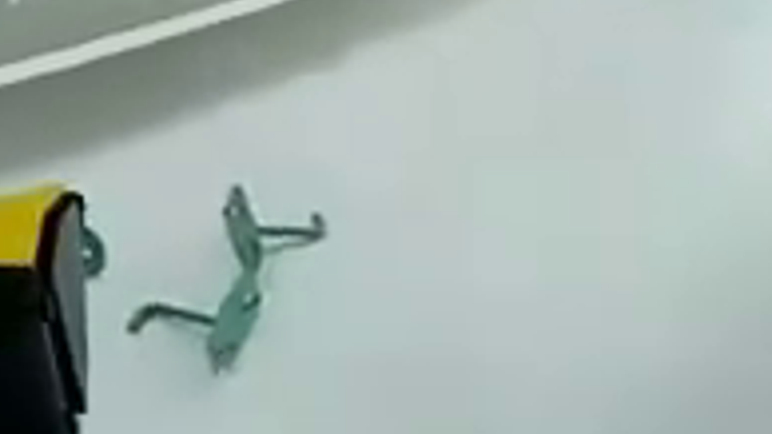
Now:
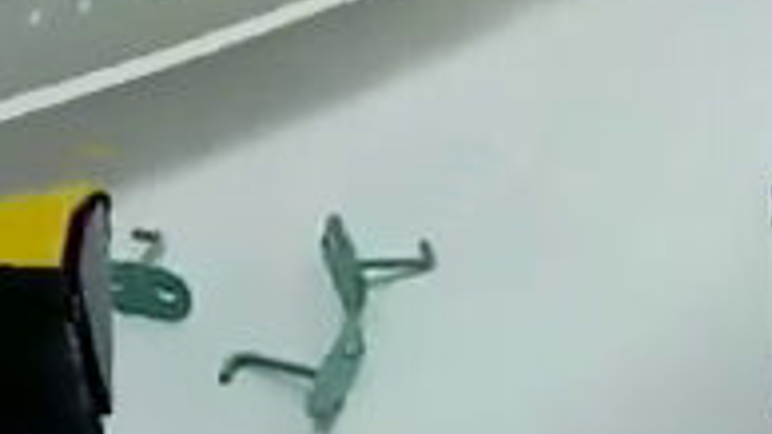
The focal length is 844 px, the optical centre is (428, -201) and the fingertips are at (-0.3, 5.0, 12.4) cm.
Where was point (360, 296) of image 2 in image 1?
[257, 258]
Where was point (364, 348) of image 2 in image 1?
[259, 301]
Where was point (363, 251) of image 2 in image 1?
[261, 219]
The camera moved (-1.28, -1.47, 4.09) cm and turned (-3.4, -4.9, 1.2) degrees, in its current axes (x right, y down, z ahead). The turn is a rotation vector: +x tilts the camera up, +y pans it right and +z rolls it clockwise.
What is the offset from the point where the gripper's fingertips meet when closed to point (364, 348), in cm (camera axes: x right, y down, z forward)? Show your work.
Same point in image 1: (259, 301)
Lens distortion: too large to triangulate
Estimated depth ≈ 24.3 cm
Right of the camera ≈ -2.2 cm
Down from the camera ≈ 18.7 cm
Offset = (right, down, depth) - fingertips = (-2.2, 18.7, 24.3) - (-0.3, 5.0, 12.4) = (-1.9, 13.7, 11.9) cm
Is that point where the fingertips would close? no
